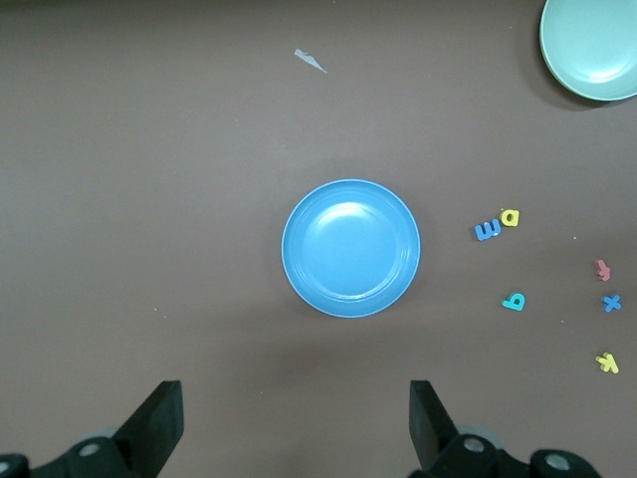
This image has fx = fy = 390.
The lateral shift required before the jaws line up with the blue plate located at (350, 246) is 2.0 in to the right.
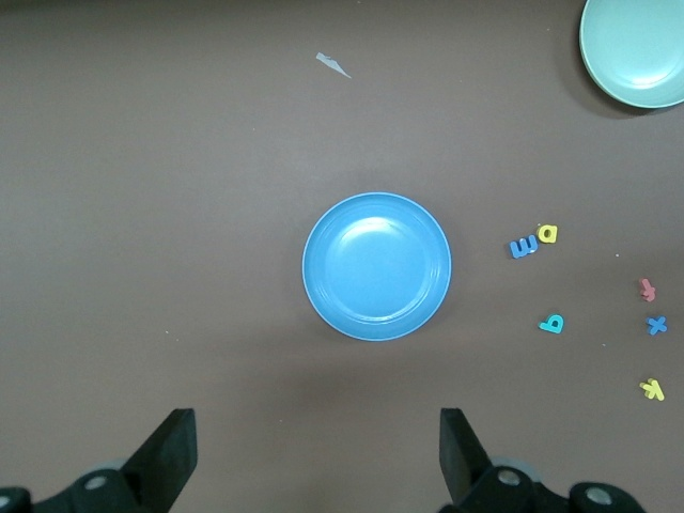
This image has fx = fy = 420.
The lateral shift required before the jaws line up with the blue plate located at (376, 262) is 2.0 in to the right.
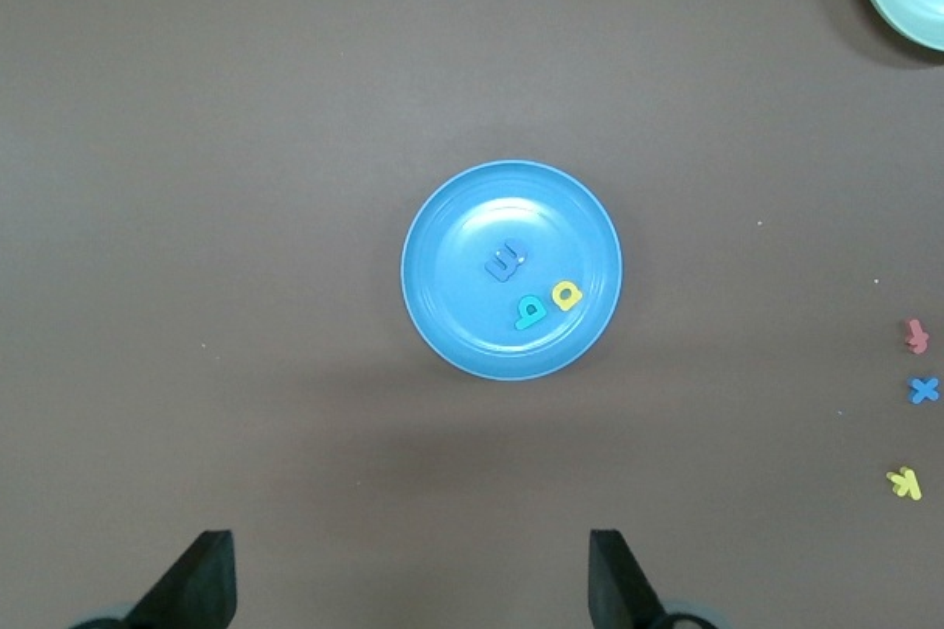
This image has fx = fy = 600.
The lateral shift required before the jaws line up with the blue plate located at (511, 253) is 2.5 in to the right.
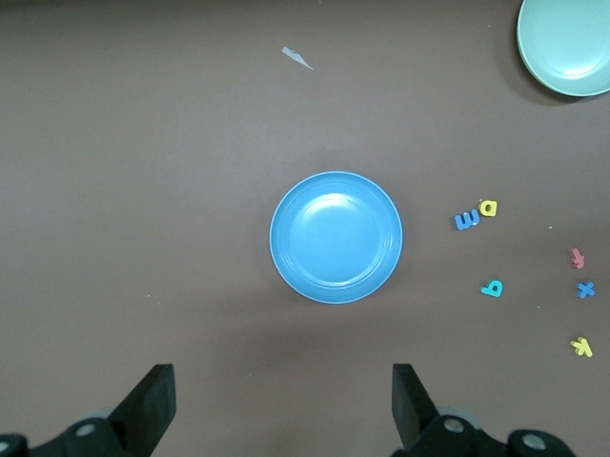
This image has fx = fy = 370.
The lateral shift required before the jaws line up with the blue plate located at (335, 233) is 2.0 in to the right.
